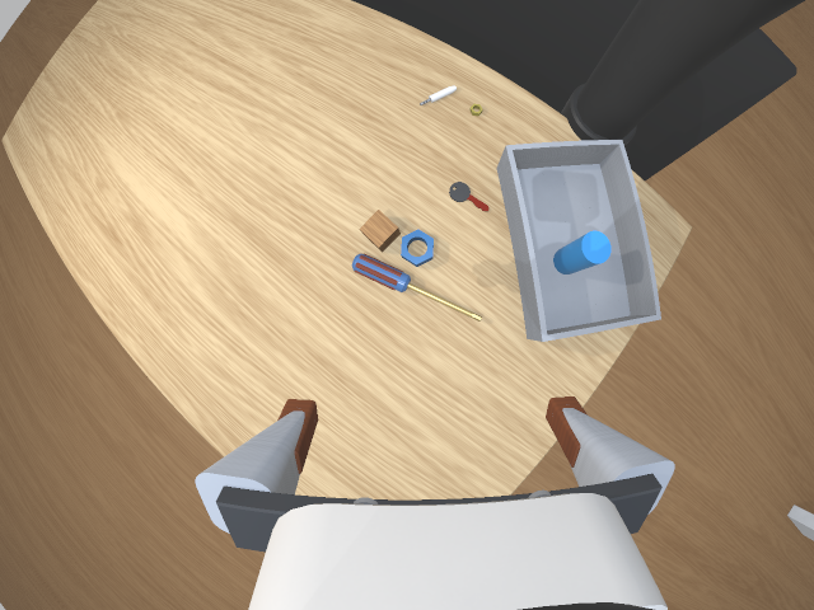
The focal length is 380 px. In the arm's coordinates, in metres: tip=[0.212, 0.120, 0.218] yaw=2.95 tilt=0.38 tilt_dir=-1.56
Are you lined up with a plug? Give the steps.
Plug: pixel (439, 94)
Where the gripper would land: (433, 348)
Error right in the image ≈ 0.008 m
Error up in the image ≈ 0.288 m
Image right, in the arm's axes = (cos(yaw), sin(yaw)) = (cos(2.95), sin(2.95)) = (-0.982, 0.190)
Image up, in the arm's axes = (-sin(yaw), cos(yaw)) = (-0.190, -0.982)
Move = error right * image right + error up * image up = 0.008 * (-0.982, 0.190) + 0.288 * (-0.190, -0.982) = (-0.063, -0.281) m
Goal = tip + move = (0.212, 0.120) + (-0.063, -0.281) = (0.149, -0.161) m
Length of the move = sqrt((-0.063)^2 + (-0.281)^2) = 0.288 m
Lined up (within 0.02 m)? 0.288 >= 0.02, so no
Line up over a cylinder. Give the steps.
Cylinder: pixel (583, 253)
Where the gripper would land: (433, 348)
Error right in the image ≈ 0.129 m
Error up in the image ≈ 0.086 m
Image right, in the arm's axes = (cos(yaw), sin(yaw)) = (cos(2.95), sin(2.95)) = (-0.982, 0.190)
Image up, in the arm's axes = (-sin(yaw), cos(yaw)) = (-0.190, -0.982)
Move = error right * image right + error up * image up = 0.129 * (-0.982, 0.190) + 0.086 * (-0.190, -0.982) = (-0.143, -0.060) m
Goal = tip + move = (0.212, 0.120) + (-0.143, -0.060) = (0.069, 0.060) m
Length of the move = sqrt((-0.143)^2 + (-0.060)^2) = 0.155 m
Lined up before moving (within 0.02 m)? 0.155 >= 0.02, so no
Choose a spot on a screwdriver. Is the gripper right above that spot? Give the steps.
Screwdriver: pixel (398, 281)
Where the gripper would land: (433, 348)
Error right in the image ≈ -0.035 m
Error up in the image ≈ 0.068 m
Image right, in the arm's axes = (cos(yaw), sin(yaw)) = (cos(2.95), sin(2.95)) = (-0.982, 0.190)
Image up, in the arm's axes = (-sin(yaw), cos(yaw)) = (-0.190, -0.982)
Move = error right * image right + error up * image up = -0.035 * (-0.982, 0.190) + 0.068 * (-0.190, -0.982) = (0.021, -0.073) m
Goal = tip + move = (0.212, 0.120) + (0.021, -0.073) = (0.233, 0.047) m
Length of the move = sqrt(0.021^2 + (-0.073)^2) = 0.076 m
Lined up (within 0.02 m)? 0.076 >= 0.02, so no
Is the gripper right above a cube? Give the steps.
Cube: pixel (380, 230)
Where the gripper would land: (433, 348)
Error right in the image ≈ -0.052 m
Error up in the image ≈ 0.117 m
Image right, in the arm's axes = (cos(yaw), sin(yaw)) = (cos(2.95), sin(2.95)) = (-0.982, 0.190)
Image up, in the arm's axes = (-sin(yaw), cos(yaw)) = (-0.190, -0.982)
Move = error right * image right + error up * image up = -0.052 * (-0.982, 0.190) + 0.117 * (-0.190, -0.982) = (0.029, -0.125) m
Goal = tip + move = (0.212, 0.120) + (0.029, -0.125) = (0.241, -0.005) m
Length of the move = sqrt(0.029^2 + (-0.125)^2) = 0.128 m
Lined up (within 0.02 m)? 0.128 >= 0.02, so no
